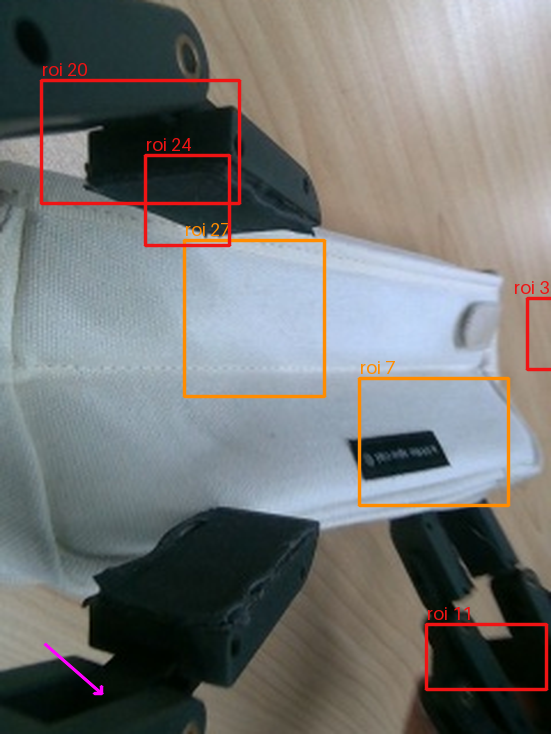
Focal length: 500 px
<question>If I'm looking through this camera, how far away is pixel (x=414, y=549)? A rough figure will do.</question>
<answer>Roughly 8 inches.</answer>
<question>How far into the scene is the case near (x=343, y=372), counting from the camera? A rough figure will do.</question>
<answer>Roughly 8 inches.</answer>
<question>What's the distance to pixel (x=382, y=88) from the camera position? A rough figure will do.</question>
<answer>Roughly 8 inches.</answer>
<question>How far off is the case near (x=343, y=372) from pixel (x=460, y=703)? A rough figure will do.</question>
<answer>Roughly 5 inches.</answer>
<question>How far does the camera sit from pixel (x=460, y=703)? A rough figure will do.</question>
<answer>Roughly 7 inches.</answer>
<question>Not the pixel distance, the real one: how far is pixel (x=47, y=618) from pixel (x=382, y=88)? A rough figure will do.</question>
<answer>Roughly 10 inches.</answer>
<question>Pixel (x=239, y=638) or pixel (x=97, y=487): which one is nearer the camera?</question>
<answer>Pixel (x=239, y=638).</answer>
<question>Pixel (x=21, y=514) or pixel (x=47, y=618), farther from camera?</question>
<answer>Pixel (x=47, y=618).</answer>
